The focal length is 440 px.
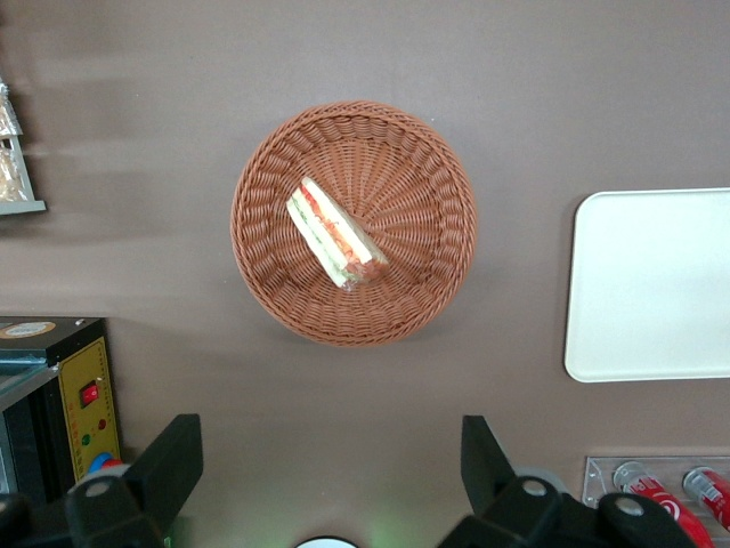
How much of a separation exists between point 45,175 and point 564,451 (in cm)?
81.6

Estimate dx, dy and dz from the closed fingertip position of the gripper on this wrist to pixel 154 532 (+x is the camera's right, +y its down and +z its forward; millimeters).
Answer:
(-29, -4, -79)

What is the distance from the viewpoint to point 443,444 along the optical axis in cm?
65.6

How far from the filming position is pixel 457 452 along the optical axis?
0.659 m

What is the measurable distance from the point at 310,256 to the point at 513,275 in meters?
0.273

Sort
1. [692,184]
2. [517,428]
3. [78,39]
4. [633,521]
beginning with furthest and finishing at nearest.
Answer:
1. [517,428]
2. [692,184]
3. [78,39]
4. [633,521]

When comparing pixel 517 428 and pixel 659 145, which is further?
pixel 517 428

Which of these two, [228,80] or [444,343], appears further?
[444,343]

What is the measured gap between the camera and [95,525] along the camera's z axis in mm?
91

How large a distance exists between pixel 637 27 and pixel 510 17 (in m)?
0.153

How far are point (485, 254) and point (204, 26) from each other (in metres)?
0.448

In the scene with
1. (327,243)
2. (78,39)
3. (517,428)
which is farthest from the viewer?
(517,428)

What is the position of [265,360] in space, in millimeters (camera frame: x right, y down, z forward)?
(-146, 113, 626)

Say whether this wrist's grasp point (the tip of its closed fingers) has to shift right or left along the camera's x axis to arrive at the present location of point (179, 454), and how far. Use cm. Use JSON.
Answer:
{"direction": "left", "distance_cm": 4.4}

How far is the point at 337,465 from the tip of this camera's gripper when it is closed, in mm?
551

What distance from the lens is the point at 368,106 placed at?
1.621 feet

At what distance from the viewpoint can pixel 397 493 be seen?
2.215 ft

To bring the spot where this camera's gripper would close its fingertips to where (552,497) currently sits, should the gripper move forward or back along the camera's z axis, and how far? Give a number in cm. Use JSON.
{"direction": "back", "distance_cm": 6.3}

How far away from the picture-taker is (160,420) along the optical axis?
0.648 meters

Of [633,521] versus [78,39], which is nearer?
[633,521]

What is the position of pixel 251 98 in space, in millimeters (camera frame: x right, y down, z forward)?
(-145, -225, 547)

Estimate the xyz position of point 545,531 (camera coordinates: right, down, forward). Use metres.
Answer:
(0.037, 0.052, 0.091)

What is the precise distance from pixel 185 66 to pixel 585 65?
490 millimetres

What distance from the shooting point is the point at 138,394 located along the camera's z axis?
63.8 centimetres

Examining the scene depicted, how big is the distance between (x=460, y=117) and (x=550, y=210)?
16.9 centimetres

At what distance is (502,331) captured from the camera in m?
0.616

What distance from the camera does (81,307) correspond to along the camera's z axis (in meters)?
0.608
